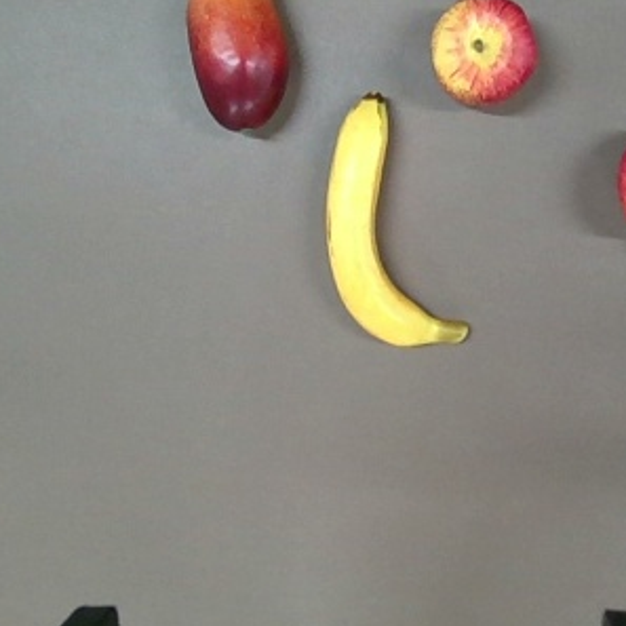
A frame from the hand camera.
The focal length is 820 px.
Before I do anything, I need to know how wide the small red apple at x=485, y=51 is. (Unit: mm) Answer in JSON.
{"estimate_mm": 68}

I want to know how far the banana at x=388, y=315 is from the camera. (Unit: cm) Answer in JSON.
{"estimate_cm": 60.4}

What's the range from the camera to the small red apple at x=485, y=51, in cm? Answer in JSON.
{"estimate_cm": 53.5}

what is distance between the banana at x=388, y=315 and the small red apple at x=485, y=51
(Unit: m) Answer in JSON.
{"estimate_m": 0.195}

